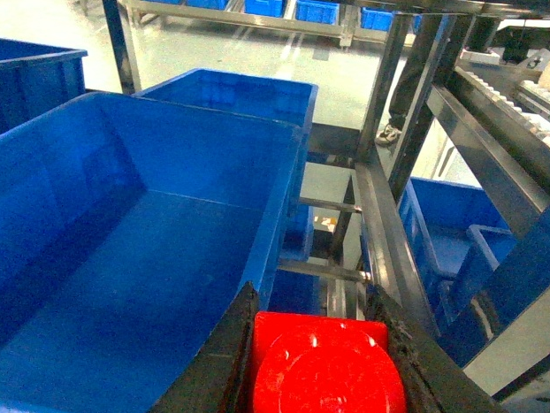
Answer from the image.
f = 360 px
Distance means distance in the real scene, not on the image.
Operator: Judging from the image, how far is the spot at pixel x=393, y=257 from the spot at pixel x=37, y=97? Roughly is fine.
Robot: about 85 cm
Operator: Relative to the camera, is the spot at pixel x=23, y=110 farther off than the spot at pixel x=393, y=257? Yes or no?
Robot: yes
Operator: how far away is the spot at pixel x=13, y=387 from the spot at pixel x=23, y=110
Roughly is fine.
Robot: about 67 cm
